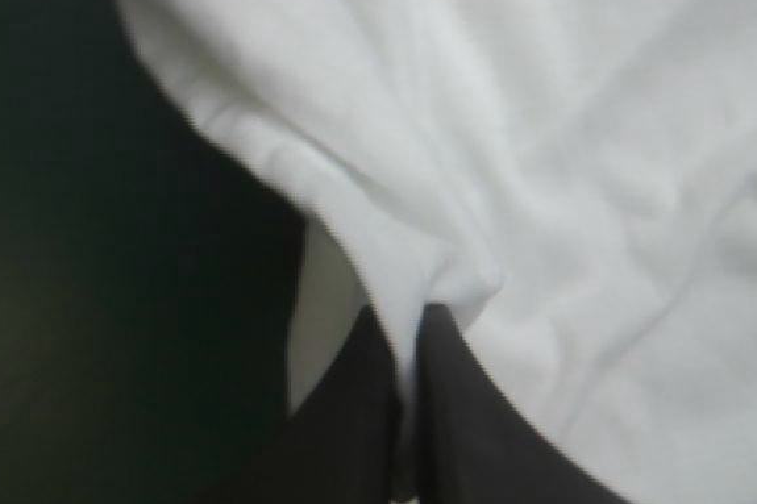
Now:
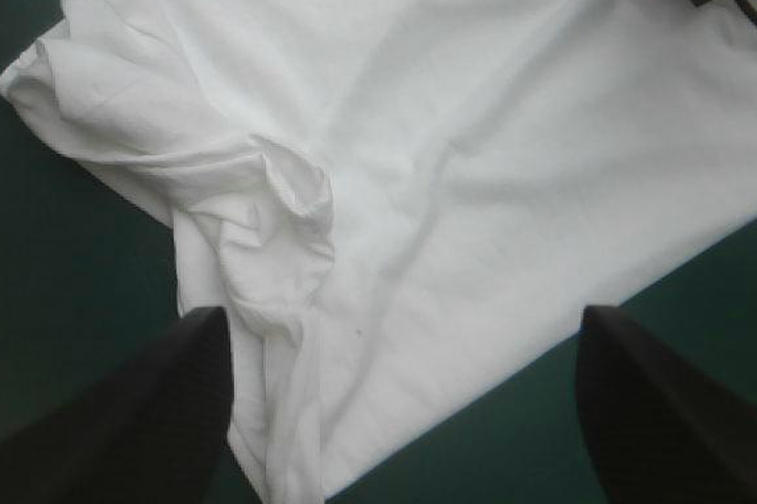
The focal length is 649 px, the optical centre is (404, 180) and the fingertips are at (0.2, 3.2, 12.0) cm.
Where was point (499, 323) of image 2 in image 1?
[732, 458]
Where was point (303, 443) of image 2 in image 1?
out of view
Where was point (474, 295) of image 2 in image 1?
[708, 411]
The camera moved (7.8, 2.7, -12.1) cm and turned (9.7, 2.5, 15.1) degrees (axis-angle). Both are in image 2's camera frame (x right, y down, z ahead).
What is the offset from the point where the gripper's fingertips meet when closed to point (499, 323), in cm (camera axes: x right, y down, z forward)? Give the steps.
In image 1: (732, 458)
Lens distortion: small
With the camera's turn undone = (732, 458) rotated by (-9.7, -2.5, -15.1) degrees = (800, 488)
Shift in x = 800 − 499 = 301 px
Pixels from centre = 800 − 404 = 396 px
Depth = (focal length × move right − pixels from centre × move ahead) / shift = (649 × 7.8 − 396 × (-12.1)) / 301 = (5062.2 − (-4791.6)) / 301 = 9853.8 / 301 = 32.7 cm
Right of the camera = (x − centre x) × depth / focal length = (499 − 404) × 32.7 / 649 = 4.8 cm
Down from the camera = (y − centre y) × depth / focal length = (323 − 180) × 32.7 / 649 = 7.2 cm
From the fingertips = (right, down, depth) − fingertips = (4.8, 7.2, 32.7) − (0.2, 3.2, 12.0) = (4.6, 4.0, 20.7) cm
Between the fingers? no
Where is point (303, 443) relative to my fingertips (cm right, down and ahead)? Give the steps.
In image 1: out of view, so can't triangulate
Depth ≈ 28.4 cm
Right of the camera = (x − centre x) × depth / focal length = (303 − 404) × 28.4 / 649 = -4.4 cm
Down from the camera = (y − centre y) × depth / focal length = (443 − 180) × 28.4 / 649 = 11.5 cm
From the fingertips = (right, down, depth) − fingertips = (-4.4, 11.5, 28.4) − (0.2, 3.2, 12.0) = (-4.6, 8.3, 16.4) cm
Between the fingers? no
